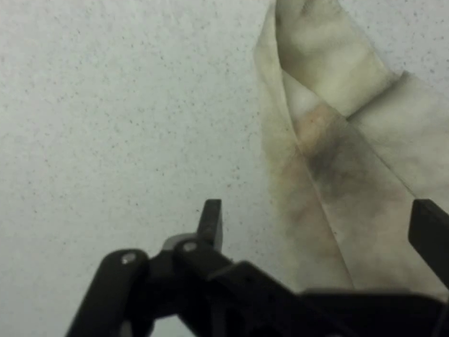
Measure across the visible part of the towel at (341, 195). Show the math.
True size ≈ 17.2 cm
Endpoints: (288, 260), (431, 87)
Size in pixels = √((431 - 288)² + (260 - 87)²) = 224 px
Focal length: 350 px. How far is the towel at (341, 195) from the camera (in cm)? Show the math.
Depth = focal length · true size / size in pixels = 350 · 17.2 / 224 = 26.9 cm
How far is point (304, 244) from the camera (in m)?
0.292
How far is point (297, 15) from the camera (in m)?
0.254
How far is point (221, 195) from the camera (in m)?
0.297
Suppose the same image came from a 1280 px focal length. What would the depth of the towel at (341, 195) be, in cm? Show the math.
Depth = focal length · true size / size in pixels = 1280 · 17.2 / 224 = 98.3 cm
